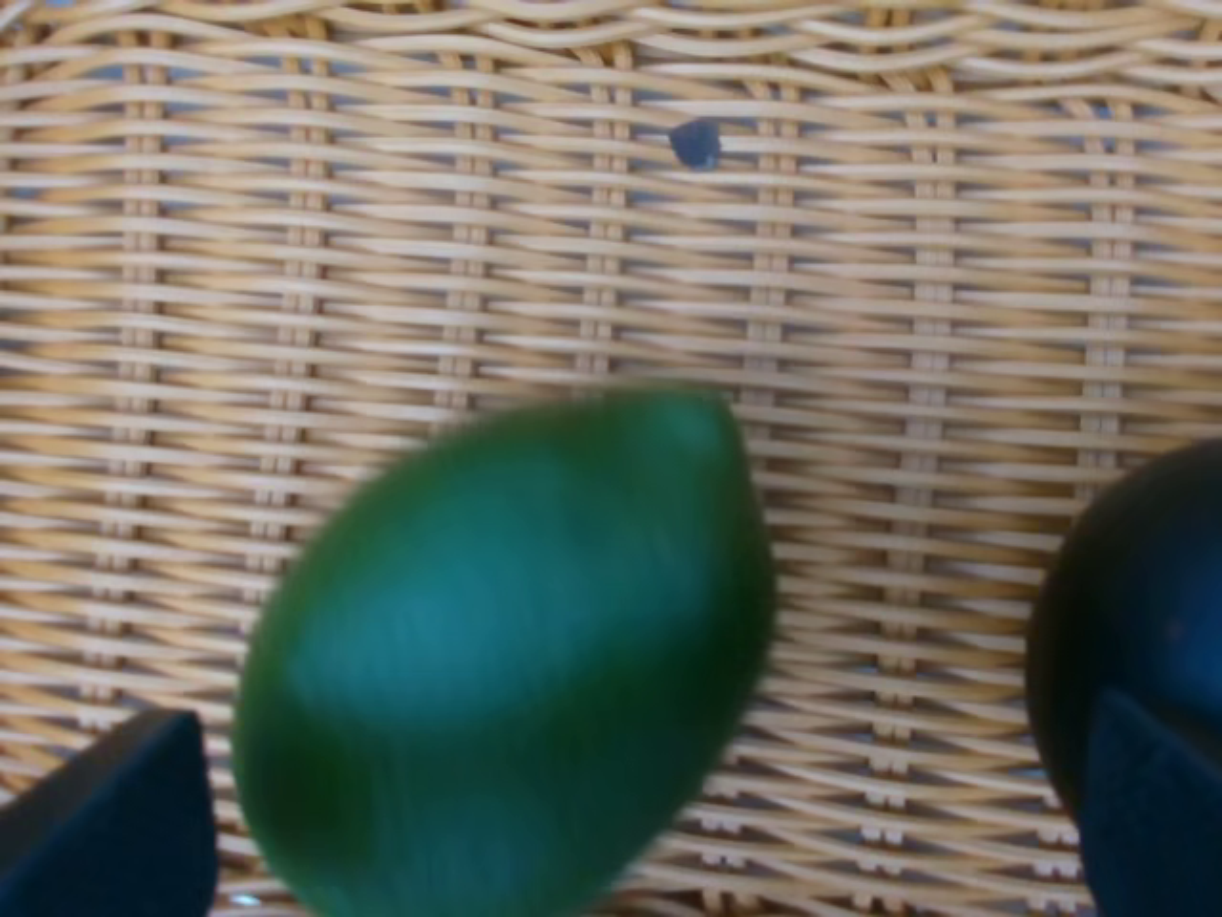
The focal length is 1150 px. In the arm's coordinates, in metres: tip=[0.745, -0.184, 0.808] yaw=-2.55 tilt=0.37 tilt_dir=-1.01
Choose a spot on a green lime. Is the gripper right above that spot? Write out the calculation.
Green lime: at (506, 650)
Spot straight below the gripper: (649, 736)
Error right in the picture ~ -0.014 m
Error up in the picture ~ 0.011 m
Picture right, in the arm's axes = (cos(yaw), sin(yaw)) = (cos(-2.55), sin(-2.55)) = (-0.830, -0.558)
Picture up, in the arm's axes = (-sin(yaw), cos(yaw)) = (0.558, -0.830)
Move = error right * picture right + error up * picture up = -0.014 * (-0.830, -0.558) + 0.011 * (0.558, -0.830) = (0.018, -0.001) m
Goal = tip + move = (0.745, -0.184) + (0.018, -0.001) = (0.763, -0.185) m
Distance to move = sqrt(0.018**2 + (-0.001)**2) = 0.018 m
Lined up (within 0.02 m)? 0.018 < 0.02, so yes
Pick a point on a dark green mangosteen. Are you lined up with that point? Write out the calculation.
Dark green mangosteen: at (1131, 631)
Spot straight below the gripper: (649, 736)
Error right in the picture ~ 0.056 m
Error up in the picture ~ 0.011 m
Picture right, in the arm's axes = (cos(yaw), sin(yaw)) = (cos(-2.55), sin(-2.55)) = (-0.830, -0.558)
Picture up, in the arm's axes = (-sin(yaw), cos(yaw)) = (0.558, -0.830)
Move = error right * picture right + error up * picture up = 0.056 * (-0.830, -0.558) + 0.011 * (0.558, -0.830) = (-0.040, -0.040) m
Goal = tip + move = (0.745, -0.184) + (-0.040, -0.040) = (0.705, -0.224) m
Distance to move = sqrt((-0.040)**2 + (-0.040)**2) = 0.057 m
Lined up (within 0.02 m)? 0.057 >= 0.02, so no
